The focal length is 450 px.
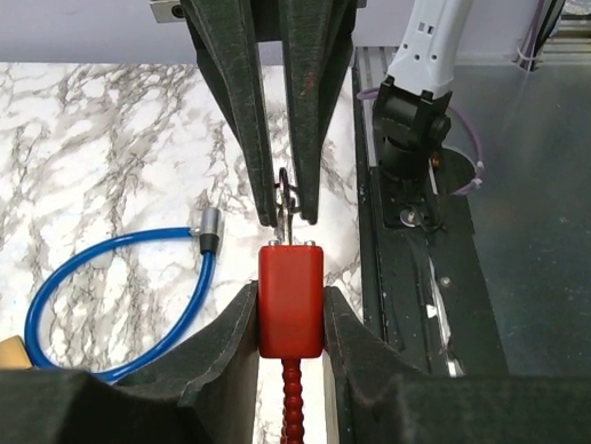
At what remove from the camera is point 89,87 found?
77.5 cm

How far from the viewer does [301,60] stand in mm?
120

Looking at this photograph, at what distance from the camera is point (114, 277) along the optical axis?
0.536 metres

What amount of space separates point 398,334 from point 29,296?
0.425m

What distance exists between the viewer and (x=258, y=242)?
0.564 metres

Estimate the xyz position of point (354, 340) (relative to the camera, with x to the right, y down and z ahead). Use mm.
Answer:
(13, 25, 94)

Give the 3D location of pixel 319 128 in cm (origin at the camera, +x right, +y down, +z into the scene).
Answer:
(0.7, -2.6, 12.8)

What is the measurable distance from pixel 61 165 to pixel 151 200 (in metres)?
0.161

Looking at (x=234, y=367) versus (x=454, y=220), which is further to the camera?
(x=454, y=220)

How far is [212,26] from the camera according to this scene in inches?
4.65

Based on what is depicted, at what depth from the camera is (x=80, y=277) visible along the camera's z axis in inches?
21.17

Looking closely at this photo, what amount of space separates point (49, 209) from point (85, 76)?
30.6 cm

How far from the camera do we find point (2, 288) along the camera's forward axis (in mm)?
531

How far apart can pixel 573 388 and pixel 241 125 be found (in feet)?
0.357

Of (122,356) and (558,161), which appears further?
(558,161)

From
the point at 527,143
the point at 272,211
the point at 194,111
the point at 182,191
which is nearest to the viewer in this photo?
the point at 272,211

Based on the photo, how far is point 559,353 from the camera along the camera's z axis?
1.509 feet

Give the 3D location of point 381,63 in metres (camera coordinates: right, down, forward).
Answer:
(0.151, -0.277, 0.789)

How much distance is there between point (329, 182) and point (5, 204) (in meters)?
0.440

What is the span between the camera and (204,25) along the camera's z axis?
0.119m

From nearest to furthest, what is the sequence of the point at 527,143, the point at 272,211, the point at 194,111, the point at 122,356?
the point at 272,211
the point at 122,356
the point at 527,143
the point at 194,111

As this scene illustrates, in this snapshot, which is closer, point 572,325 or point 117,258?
point 572,325

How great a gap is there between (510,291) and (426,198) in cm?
15.9
